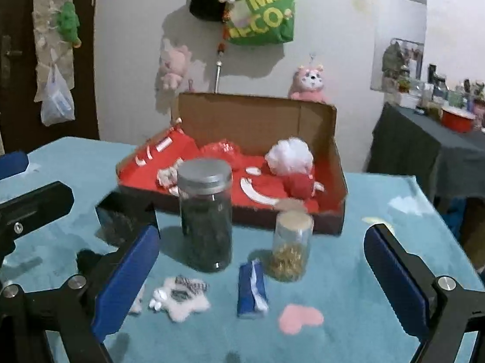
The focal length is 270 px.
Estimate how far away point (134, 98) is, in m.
1.548
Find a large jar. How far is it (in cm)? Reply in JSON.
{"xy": [205, 181], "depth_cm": 24.3}
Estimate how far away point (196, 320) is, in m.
0.222
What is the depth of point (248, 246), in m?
0.338
